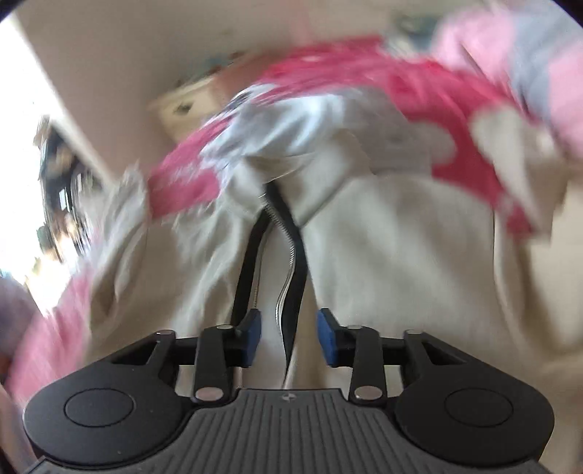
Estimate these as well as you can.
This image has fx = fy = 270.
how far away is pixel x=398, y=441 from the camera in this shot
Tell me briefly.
Approximately 4.0 centimetres.
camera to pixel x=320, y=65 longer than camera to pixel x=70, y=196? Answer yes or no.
No
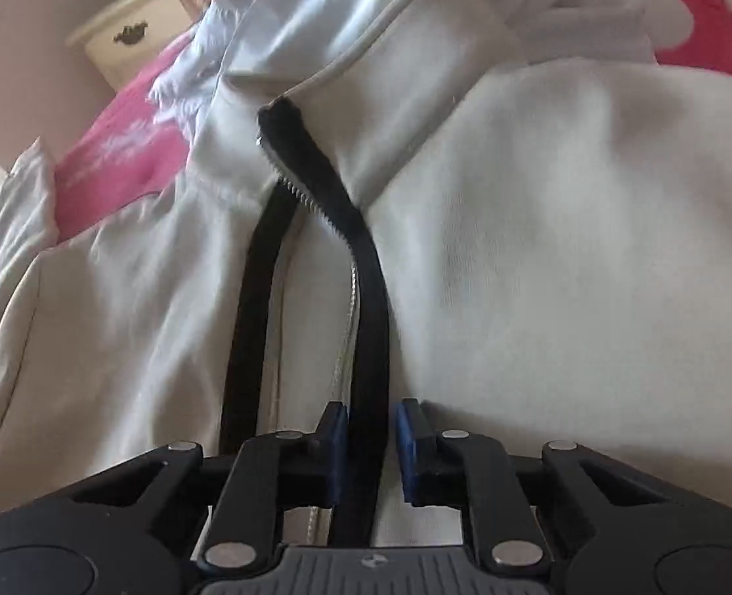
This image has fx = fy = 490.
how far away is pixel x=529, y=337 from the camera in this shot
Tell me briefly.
Approximately 12.5 centimetres.
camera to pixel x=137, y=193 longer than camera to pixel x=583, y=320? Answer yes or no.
Yes
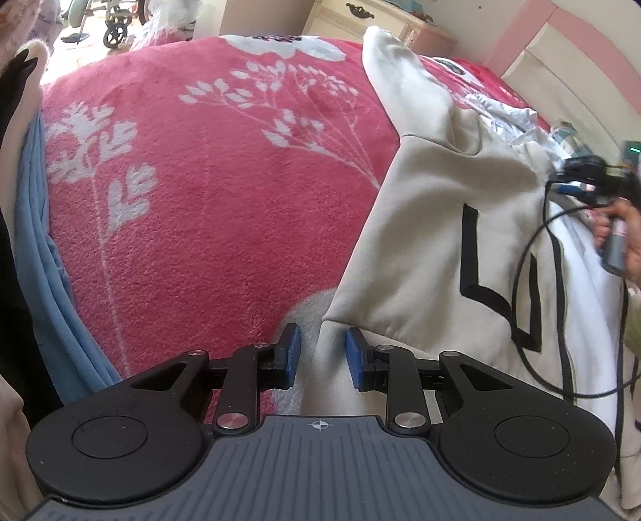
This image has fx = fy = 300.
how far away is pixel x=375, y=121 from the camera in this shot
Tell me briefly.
Approximately 27.3 centimetres.
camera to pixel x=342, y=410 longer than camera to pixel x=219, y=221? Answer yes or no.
No
